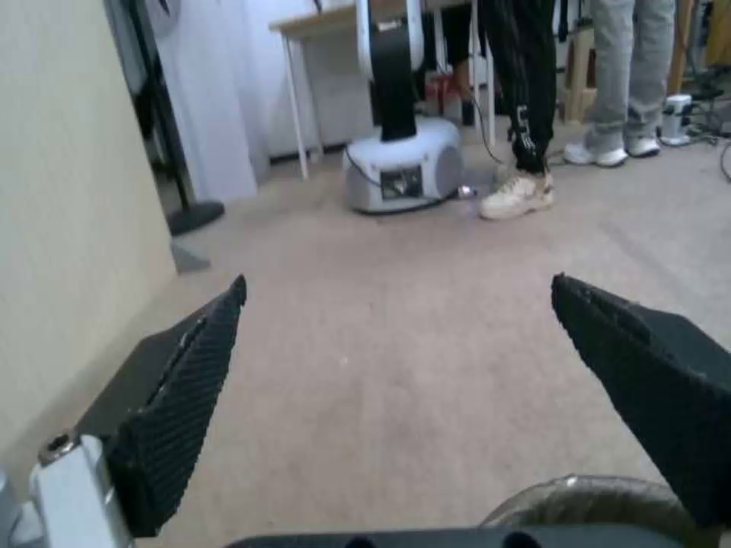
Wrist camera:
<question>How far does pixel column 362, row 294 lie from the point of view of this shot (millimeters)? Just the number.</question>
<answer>1154</answer>
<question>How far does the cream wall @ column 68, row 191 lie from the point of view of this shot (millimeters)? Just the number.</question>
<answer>1049</answer>
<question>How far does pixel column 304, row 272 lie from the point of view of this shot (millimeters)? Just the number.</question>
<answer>1356</answer>
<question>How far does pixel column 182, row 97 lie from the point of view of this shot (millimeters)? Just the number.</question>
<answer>2104</answer>
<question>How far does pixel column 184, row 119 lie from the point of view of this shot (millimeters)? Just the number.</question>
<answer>2138</answer>
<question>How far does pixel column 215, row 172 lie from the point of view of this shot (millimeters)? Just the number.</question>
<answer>2267</answer>
